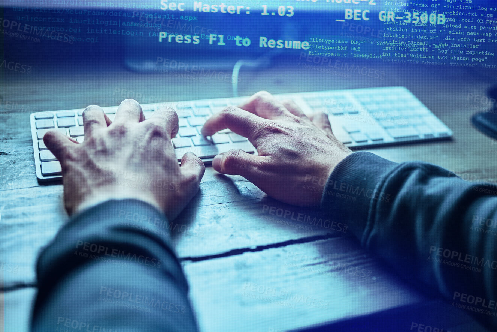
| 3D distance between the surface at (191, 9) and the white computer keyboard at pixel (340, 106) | 192 millimetres |
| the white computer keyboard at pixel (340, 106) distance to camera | 573 millimetres |
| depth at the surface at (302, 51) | 705 millimetres |
